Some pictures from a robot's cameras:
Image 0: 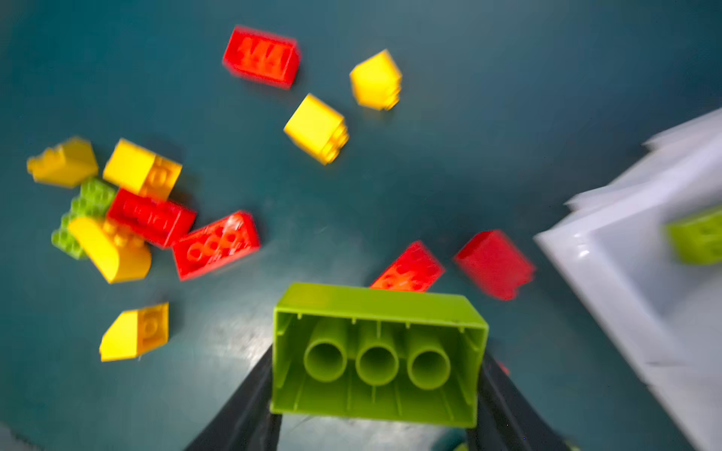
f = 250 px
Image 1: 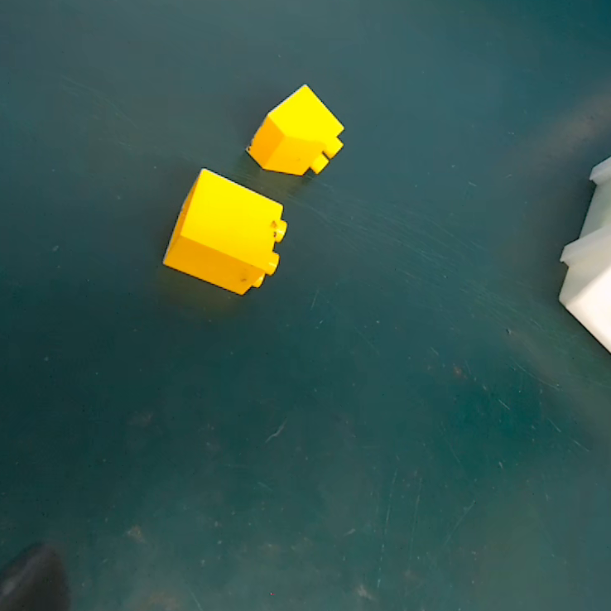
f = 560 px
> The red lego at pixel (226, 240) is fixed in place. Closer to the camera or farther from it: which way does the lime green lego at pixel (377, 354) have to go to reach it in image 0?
farther
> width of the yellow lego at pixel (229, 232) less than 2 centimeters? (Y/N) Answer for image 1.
N
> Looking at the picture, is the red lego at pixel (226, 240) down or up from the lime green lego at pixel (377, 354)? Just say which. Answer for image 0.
up
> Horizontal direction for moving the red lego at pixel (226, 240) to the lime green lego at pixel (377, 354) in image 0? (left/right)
right
